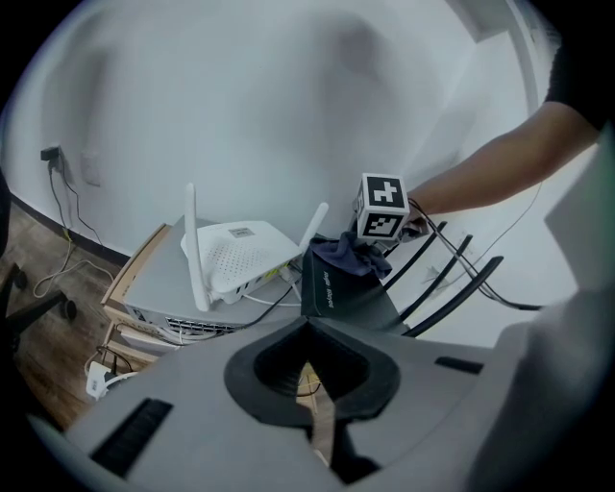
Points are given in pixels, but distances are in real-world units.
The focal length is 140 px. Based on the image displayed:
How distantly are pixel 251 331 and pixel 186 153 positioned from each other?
36.7cm

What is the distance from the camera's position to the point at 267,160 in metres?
0.283

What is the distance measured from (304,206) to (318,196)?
4.5 cm

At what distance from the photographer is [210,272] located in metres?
0.142

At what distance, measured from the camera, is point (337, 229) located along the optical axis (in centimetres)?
43.8

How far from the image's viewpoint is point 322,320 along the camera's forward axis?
0.322ft

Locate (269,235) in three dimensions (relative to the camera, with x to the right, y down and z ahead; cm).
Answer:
(-7.1, -2.0, 26.4)

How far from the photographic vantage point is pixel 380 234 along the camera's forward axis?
0.718 feet

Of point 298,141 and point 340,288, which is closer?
point 340,288

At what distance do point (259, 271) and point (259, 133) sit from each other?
27.4cm

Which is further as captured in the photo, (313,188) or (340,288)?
(313,188)

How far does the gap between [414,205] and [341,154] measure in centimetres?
20.7

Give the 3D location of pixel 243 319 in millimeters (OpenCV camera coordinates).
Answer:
(-77, 88, 155)

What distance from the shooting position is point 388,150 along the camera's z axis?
1.022 ft

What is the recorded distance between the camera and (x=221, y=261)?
161mm

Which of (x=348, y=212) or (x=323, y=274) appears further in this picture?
(x=348, y=212)

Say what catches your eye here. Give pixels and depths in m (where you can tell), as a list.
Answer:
- cloth (345, 253)
- black router (336, 287): 0.213 m

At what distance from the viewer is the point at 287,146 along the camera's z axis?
0.273 metres
